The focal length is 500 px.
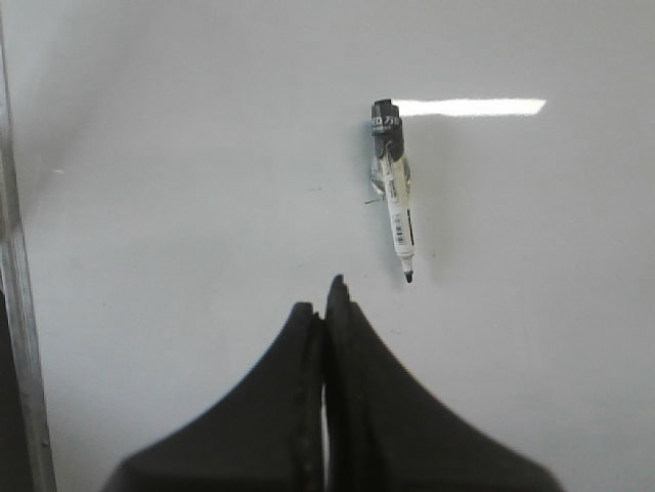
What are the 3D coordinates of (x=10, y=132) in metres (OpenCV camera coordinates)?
(-0.243, -0.069, 0.388)

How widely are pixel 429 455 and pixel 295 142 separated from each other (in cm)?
33.7

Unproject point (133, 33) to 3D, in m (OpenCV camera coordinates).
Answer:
(-0.144, -0.140, 0.373)

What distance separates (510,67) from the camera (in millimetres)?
371

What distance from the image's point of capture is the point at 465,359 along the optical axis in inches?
16.15

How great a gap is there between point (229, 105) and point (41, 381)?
0.28 meters

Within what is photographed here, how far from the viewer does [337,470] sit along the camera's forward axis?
3.63 inches

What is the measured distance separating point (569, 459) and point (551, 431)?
0.03 meters

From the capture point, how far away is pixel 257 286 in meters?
0.40

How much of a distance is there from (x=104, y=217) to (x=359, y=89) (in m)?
0.22

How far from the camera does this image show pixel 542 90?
1.224 ft

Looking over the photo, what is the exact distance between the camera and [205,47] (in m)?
0.37

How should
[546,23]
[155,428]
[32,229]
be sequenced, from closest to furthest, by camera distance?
[546,23] < [32,229] < [155,428]

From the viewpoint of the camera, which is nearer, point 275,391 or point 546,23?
point 275,391

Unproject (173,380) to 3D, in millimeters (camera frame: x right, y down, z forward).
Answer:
(-129, 131, 419)

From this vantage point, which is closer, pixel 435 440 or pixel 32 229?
pixel 435 440

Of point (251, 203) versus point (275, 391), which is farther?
point (251, 203)

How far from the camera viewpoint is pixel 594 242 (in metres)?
0.39

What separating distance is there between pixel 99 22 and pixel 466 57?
0.27m

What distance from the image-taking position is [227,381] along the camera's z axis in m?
0.42

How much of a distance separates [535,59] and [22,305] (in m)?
0.44

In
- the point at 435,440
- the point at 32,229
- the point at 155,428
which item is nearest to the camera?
the point at 435,440

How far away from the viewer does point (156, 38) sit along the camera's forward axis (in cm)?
37.3
